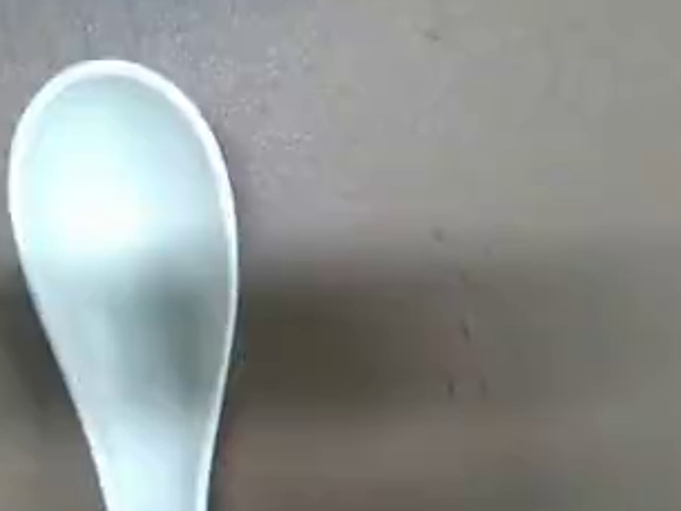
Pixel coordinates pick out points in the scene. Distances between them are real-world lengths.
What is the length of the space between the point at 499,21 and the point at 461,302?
0.049m

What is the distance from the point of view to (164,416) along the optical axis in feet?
0.483

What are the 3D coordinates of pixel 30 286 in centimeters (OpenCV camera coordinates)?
(-5.4, 0.5, 14.6)

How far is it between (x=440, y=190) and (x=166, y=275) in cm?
5.0

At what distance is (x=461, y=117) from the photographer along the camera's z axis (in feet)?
0.509

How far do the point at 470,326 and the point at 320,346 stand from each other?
2.7 centimetres

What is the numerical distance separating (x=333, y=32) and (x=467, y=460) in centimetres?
7.9

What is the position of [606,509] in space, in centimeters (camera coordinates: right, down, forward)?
(4.9, 4.7, 16.1)

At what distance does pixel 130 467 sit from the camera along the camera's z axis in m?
0.147

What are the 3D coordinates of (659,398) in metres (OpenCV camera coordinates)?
(0.058, 0.026, 0.161)

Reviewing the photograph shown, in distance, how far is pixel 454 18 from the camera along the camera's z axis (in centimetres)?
15.5

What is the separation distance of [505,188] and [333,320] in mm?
38

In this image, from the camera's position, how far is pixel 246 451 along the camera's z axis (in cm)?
15.3

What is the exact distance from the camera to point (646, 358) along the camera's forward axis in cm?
16.0

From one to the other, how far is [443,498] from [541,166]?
0.203 ft

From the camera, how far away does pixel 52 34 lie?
14.7 cm

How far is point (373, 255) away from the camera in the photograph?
0.154 m

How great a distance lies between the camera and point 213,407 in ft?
0.486
